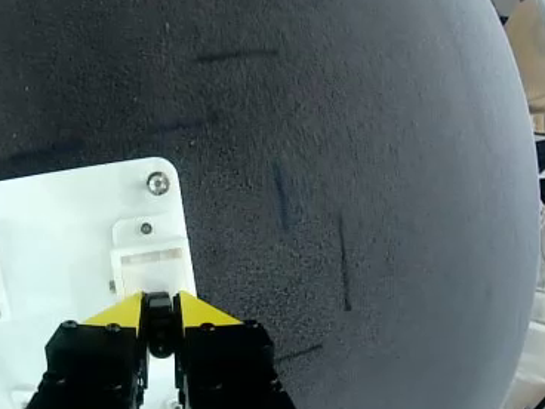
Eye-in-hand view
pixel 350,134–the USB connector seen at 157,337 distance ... 13.9 cm
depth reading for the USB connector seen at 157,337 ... 8.9 cm
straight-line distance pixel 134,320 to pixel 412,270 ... 17.4 cm
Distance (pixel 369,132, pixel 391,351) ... 14.2 cm
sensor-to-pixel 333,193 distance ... 16.5 cm
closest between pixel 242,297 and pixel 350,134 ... pixel 242,297
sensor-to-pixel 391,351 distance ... 18.9 cm
